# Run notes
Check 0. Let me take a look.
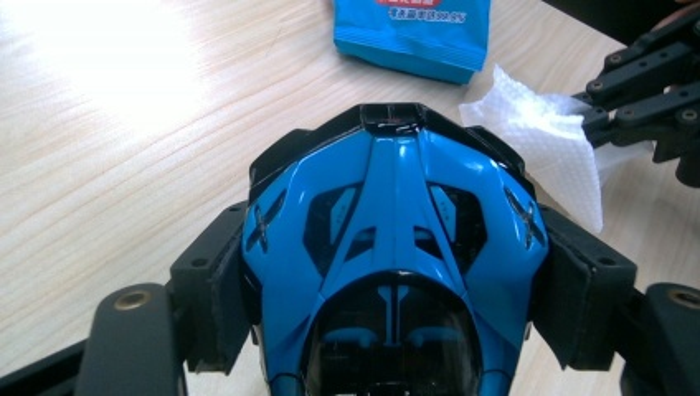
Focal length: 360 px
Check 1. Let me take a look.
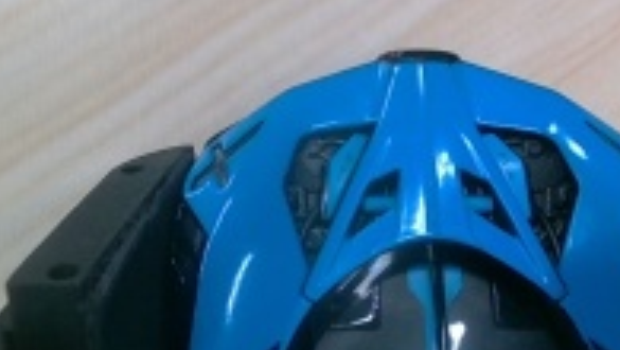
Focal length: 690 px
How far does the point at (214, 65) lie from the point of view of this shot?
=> ~5.6 inches.
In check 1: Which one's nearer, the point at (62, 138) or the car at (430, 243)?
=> The car at (430, 243).
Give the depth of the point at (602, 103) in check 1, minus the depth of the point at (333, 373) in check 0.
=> 2.8 inches.
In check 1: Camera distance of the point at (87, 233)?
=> ~2.9 inches.
